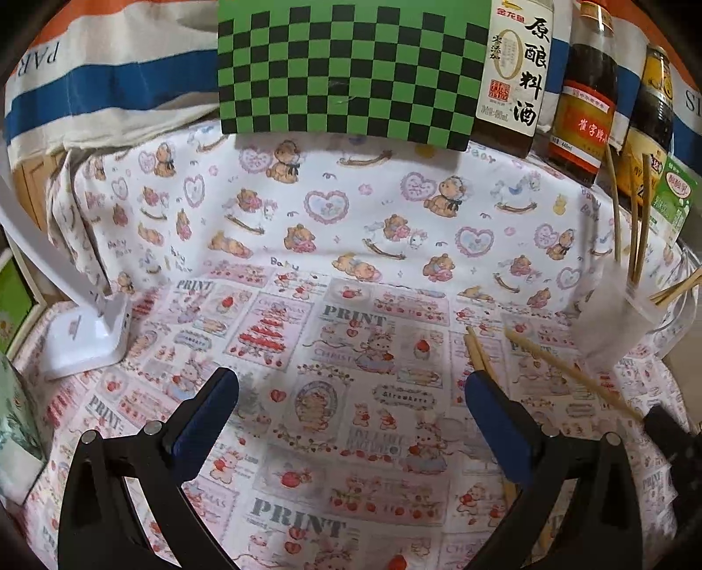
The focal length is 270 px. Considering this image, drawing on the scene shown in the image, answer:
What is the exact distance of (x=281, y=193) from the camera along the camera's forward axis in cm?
21.0

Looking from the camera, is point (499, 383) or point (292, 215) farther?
point (292, 215)

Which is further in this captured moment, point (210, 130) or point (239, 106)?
point (210, 130)

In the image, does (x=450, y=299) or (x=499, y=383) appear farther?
(x=450, y=299)

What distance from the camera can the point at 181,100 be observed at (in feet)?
0.617

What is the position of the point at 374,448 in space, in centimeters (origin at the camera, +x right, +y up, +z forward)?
(1.5, -9.7, 14.8)

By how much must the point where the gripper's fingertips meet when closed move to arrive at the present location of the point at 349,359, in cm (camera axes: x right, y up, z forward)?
(0.0, -1.5, 6.7)

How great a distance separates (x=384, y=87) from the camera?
127 millimetres

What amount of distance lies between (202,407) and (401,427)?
0.420 ft

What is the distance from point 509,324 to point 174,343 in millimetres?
312

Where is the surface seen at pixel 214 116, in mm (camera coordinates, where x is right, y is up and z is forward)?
(-147, 192, 220)

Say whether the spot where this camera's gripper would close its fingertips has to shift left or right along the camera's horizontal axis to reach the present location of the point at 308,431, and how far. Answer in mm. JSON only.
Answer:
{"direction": "left", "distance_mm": 26}

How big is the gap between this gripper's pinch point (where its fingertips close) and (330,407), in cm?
5.7

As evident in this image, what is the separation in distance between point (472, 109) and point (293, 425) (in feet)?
0.758

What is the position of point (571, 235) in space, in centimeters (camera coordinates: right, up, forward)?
(21.4, 5.5, 19.1)

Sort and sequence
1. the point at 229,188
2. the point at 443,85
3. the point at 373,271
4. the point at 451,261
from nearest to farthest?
the point at 443,85
the point at 229,188
the point at 451,261
the point at 373,271

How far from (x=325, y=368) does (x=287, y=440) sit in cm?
6.1

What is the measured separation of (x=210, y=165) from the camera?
19.3 centimetres

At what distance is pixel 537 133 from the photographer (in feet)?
0.638

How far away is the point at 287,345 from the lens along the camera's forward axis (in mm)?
203

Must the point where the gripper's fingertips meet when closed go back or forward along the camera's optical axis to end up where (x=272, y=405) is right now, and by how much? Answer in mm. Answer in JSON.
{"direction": "forward", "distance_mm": 33}

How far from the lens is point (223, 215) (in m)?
0.226

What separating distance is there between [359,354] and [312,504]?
0.380ft

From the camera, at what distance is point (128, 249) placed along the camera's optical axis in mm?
275

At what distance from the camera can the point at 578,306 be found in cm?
24.0

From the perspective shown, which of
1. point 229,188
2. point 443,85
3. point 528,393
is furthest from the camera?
point 229,188

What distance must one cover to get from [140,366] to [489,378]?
0.248 metres
